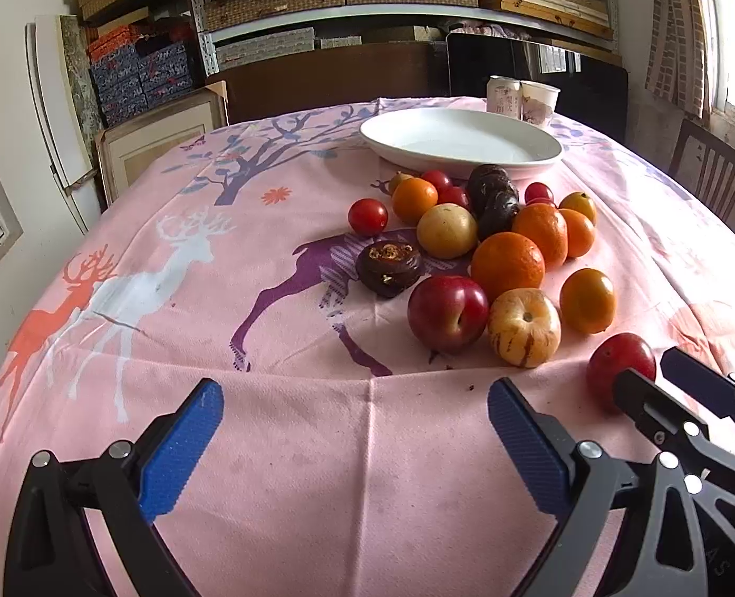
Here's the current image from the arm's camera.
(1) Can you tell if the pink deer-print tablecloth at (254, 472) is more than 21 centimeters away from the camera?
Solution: no
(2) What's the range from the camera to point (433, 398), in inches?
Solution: Around 5.8 inches.
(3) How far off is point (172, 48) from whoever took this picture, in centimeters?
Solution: It's 86.6 centimeters away.
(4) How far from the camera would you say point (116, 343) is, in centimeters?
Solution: It's about 18.1 centimeters away.
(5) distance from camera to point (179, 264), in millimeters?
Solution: Somewhere near 245 millimeters.
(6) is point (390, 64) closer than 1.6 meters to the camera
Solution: yes
